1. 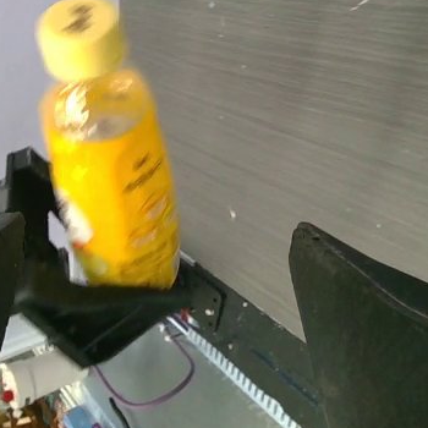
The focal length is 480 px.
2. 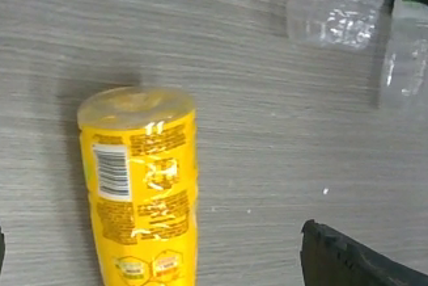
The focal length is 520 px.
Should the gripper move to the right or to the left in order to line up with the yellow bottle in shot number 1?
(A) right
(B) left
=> (B)
